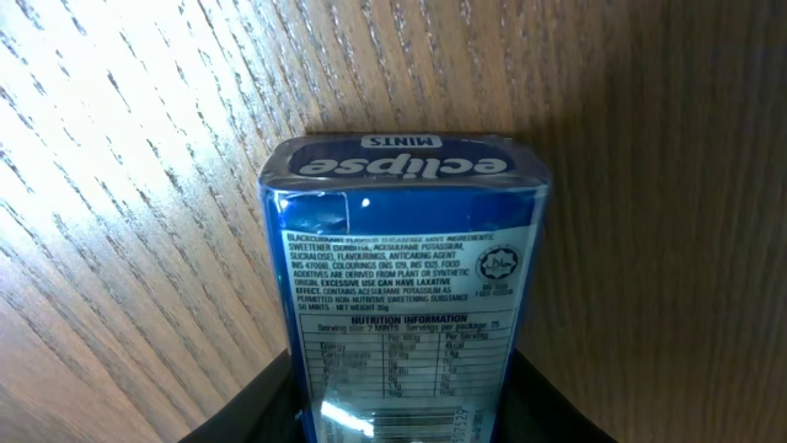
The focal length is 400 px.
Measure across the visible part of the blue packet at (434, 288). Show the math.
Actual span ~ 3.8 cm
Edge pixels: (279, 288), (525, 288)
Apparent span = 525 - 279 = 246 px
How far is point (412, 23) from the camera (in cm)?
6.0
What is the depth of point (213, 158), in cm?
7.0
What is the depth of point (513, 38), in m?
0.062
